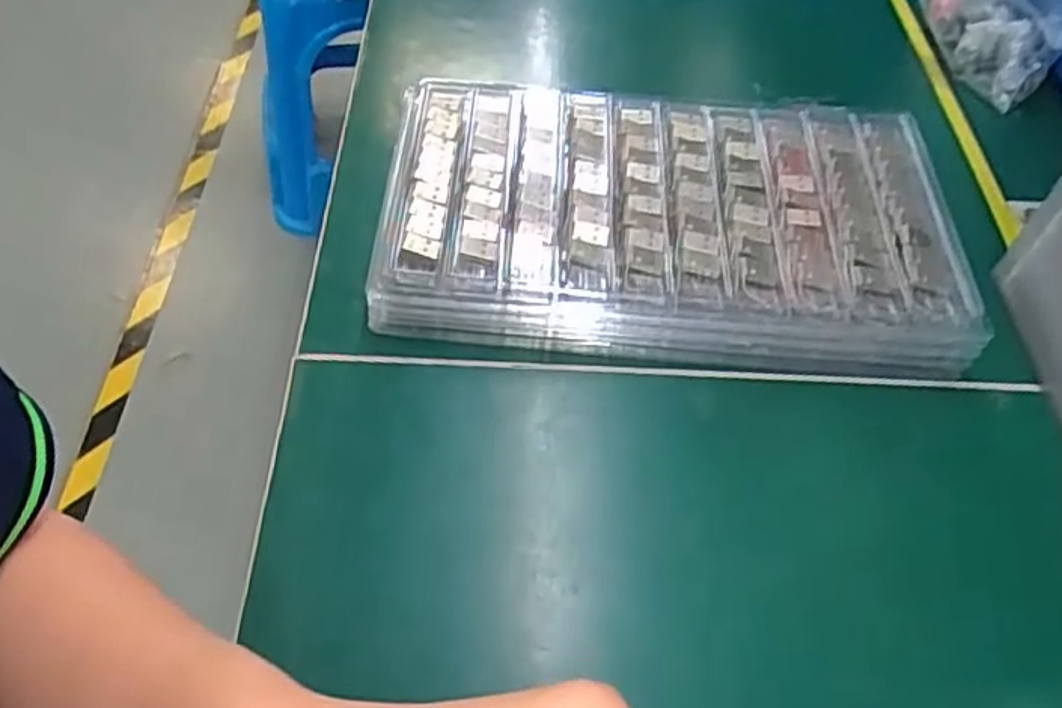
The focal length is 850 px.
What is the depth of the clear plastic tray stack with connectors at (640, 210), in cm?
46.0
